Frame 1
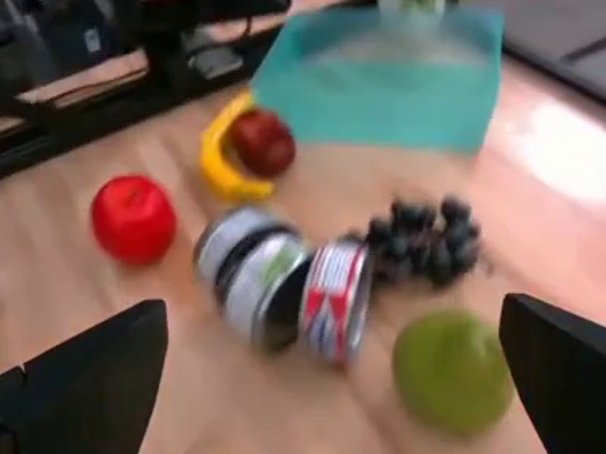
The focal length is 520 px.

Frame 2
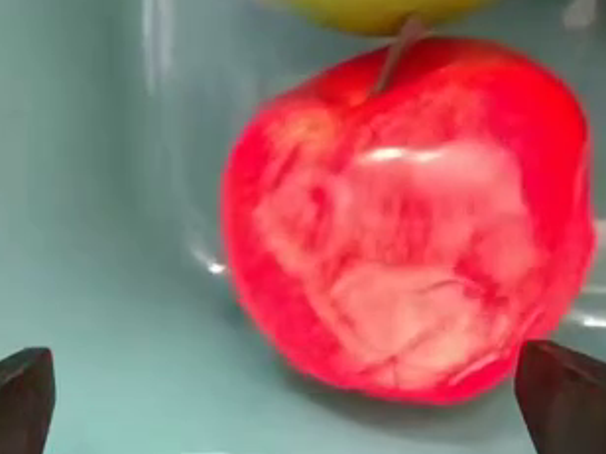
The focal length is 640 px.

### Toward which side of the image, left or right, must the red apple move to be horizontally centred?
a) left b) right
a)

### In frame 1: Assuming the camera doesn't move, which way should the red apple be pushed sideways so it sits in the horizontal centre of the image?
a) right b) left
a)

